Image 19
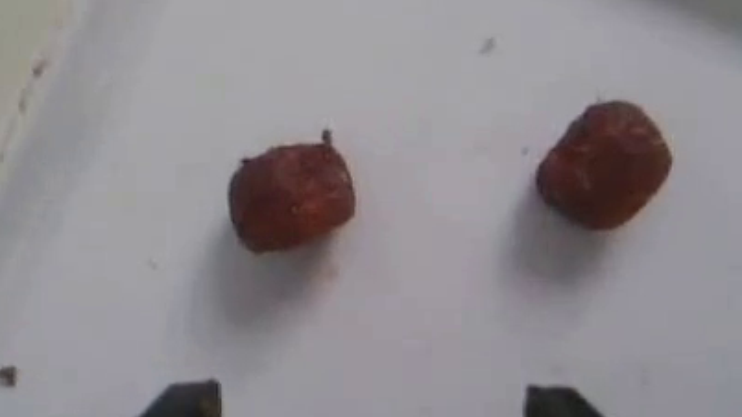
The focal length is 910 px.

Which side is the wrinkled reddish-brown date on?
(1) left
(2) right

2

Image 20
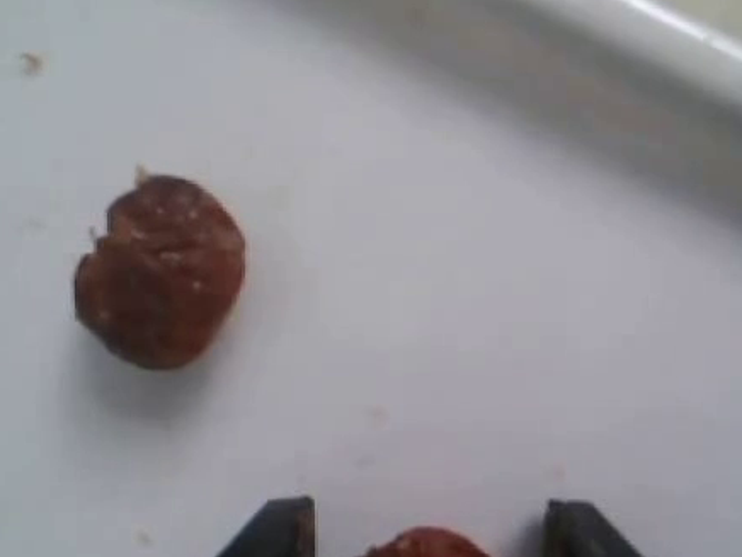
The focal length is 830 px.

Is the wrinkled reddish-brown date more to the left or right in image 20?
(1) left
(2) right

1

